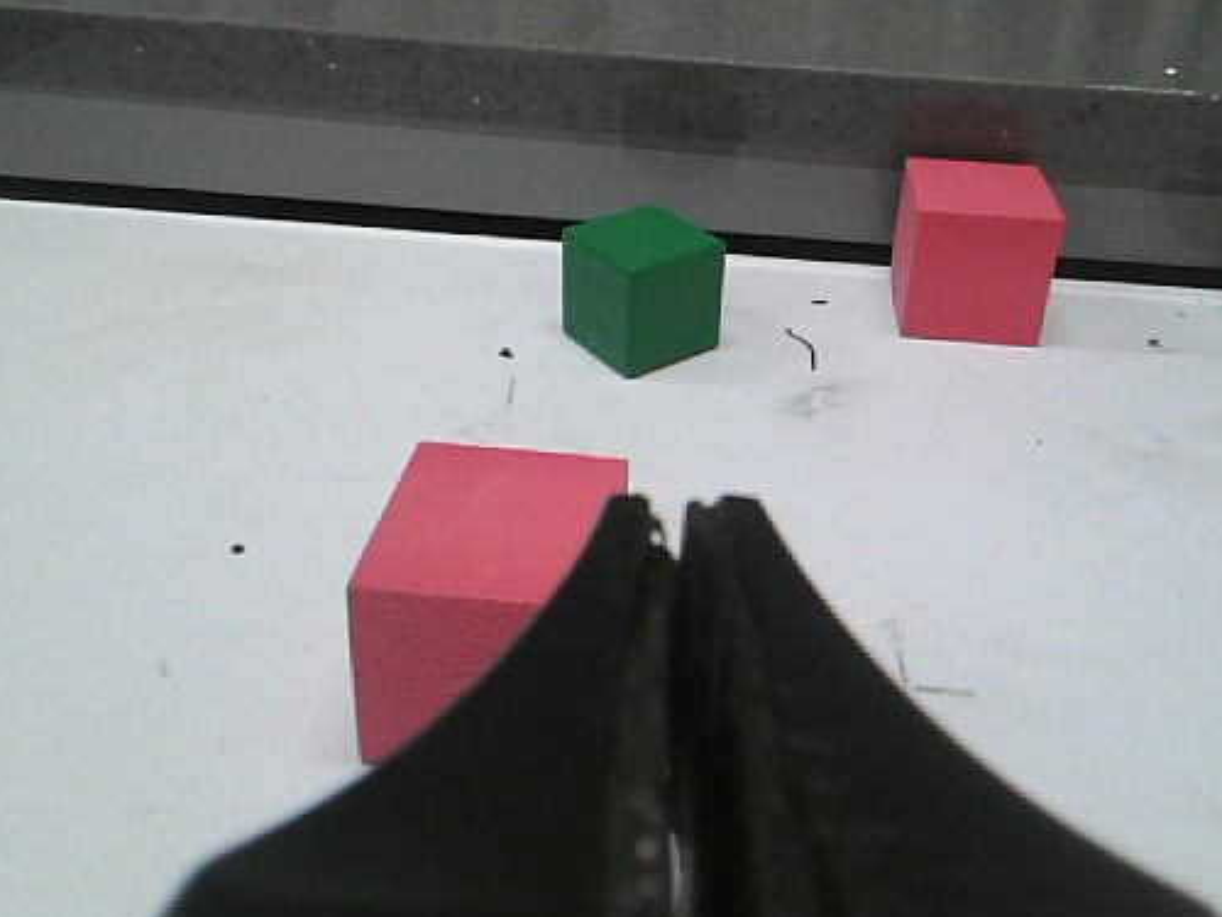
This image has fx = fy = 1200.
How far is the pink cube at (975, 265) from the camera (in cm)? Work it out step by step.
True size ≈ 7.9 cm
Edge pixels: (970, 339), (984, 163)
Size in pixels = sqrt((984 - 970)^2 + (339 - 163)^2) = 177 px
Distance from the camera = focal length * true size / size in pixels = 1200 * 7.9 / 177 = 53.6 cm
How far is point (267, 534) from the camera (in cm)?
38.3
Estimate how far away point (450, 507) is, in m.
0.30
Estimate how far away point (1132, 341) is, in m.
0.52
